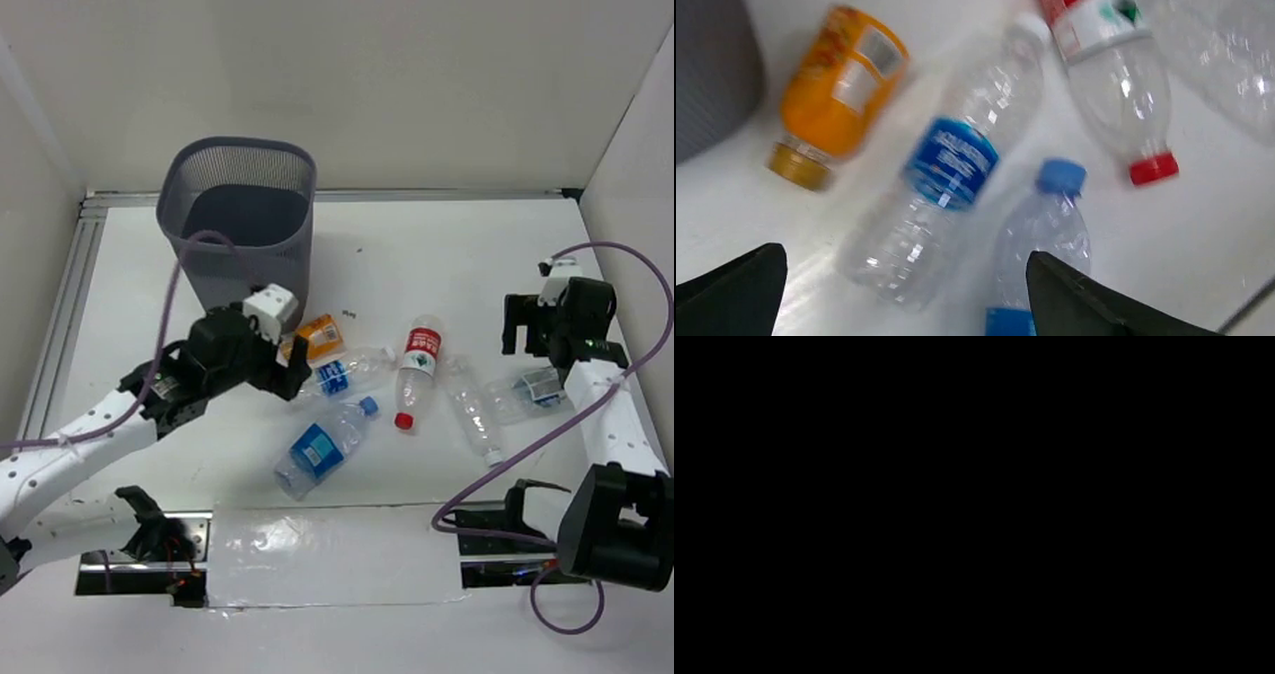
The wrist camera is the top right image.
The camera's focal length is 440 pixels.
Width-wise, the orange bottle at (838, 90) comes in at 6.0 cm.
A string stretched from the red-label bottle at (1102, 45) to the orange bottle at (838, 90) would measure 18.2 cm.
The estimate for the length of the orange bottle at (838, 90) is 11.5 cm.
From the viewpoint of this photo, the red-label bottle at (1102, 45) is 30.2 cm away.
